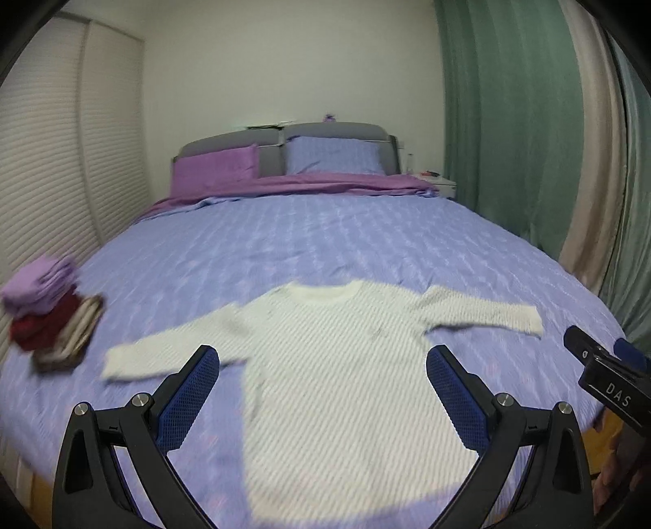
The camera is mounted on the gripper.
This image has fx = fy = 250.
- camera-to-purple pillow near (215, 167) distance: 158.7 cm.
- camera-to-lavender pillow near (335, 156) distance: 165.5 cm.
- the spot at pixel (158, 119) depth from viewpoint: 161.1 cm.
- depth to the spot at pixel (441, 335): 36.4 cm.
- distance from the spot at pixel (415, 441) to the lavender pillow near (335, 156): 176.9 cm.
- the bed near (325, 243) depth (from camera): 61.4 cm.
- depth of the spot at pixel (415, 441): 23.1 cm.
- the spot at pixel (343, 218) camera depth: 75.7 cm.
